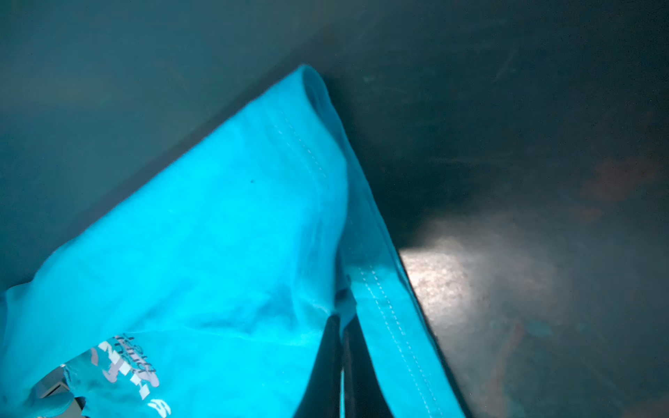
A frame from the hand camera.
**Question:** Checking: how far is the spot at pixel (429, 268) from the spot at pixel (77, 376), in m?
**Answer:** 0.452

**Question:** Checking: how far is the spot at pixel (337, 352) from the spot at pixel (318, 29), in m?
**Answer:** 0.102

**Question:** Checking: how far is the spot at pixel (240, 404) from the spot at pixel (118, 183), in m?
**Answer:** 0.175

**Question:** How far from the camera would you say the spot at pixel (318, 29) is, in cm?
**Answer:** 8.5

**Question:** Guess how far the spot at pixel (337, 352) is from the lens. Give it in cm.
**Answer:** 7.2

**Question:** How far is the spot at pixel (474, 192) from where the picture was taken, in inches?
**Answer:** 3.3

